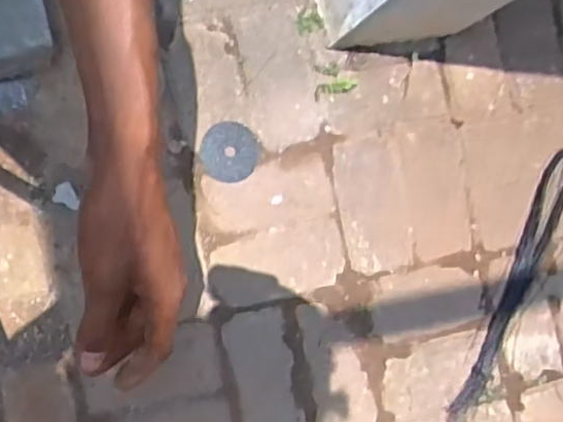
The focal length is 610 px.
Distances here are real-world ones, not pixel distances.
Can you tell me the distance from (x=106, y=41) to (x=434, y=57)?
2.723ft

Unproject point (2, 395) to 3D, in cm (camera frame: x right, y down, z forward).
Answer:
(-37.4, 25.0, 75.6)

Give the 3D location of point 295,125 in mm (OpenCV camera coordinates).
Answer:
(14, -127, 949)

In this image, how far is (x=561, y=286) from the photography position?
3.667 ft

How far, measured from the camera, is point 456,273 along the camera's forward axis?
1.05 metres

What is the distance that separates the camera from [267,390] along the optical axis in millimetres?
909

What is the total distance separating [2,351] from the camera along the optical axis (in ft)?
2.51

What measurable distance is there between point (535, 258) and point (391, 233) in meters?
0.25

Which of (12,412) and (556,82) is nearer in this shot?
(12,412)

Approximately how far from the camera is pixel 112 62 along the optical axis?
0.31 m

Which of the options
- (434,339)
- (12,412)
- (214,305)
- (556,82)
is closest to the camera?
(12,412)

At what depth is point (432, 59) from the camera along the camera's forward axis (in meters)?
1.06

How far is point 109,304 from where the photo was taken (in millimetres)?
325

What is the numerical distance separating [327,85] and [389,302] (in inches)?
13.47

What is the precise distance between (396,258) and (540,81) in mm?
395

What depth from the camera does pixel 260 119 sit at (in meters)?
0.94

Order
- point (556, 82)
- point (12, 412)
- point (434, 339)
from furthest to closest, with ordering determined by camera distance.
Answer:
point (556, 82), point (434, 339), point (12, 412)

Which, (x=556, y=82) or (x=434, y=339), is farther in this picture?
(x=556, y=82)

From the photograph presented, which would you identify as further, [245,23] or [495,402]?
[495,402]

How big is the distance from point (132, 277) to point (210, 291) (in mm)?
562

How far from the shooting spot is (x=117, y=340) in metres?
0.40

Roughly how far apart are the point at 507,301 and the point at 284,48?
0.53 metres

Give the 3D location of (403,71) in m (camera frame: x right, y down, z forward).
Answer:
(0.178, -0.214, 1.035)
